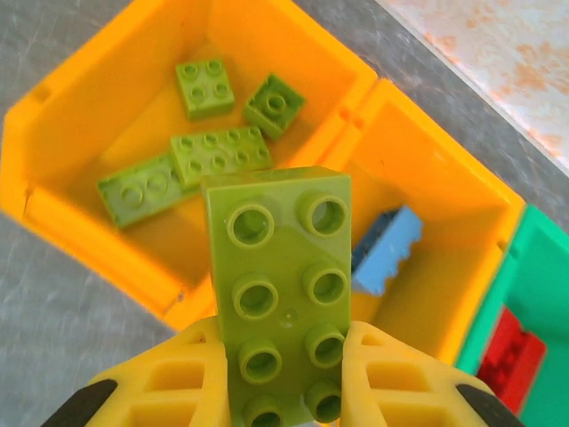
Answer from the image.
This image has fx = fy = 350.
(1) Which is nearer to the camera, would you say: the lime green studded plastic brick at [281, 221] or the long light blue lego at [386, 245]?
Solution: The lime green studded plastic brick
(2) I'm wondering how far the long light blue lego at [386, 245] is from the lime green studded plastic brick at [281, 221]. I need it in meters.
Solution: 0.175 m
